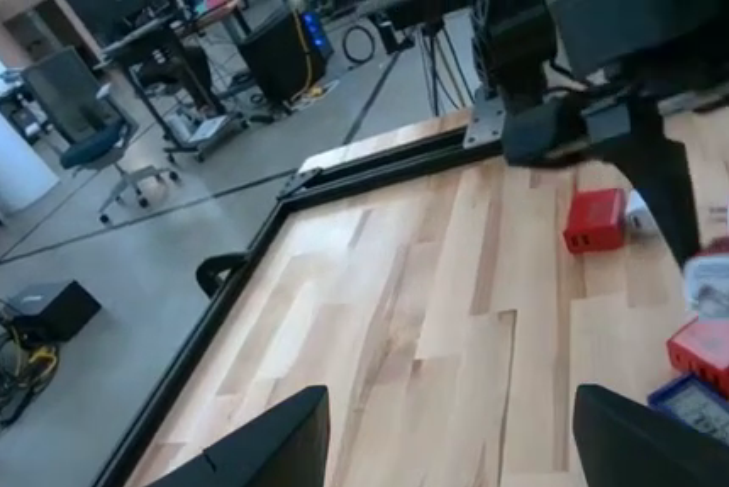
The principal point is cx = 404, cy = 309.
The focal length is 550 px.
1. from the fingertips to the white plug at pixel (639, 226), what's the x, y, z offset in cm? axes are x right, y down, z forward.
(19.0, -8.9, 35.6)
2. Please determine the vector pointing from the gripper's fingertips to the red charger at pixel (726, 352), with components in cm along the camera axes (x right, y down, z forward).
(18.1, 0.7, 21.5)
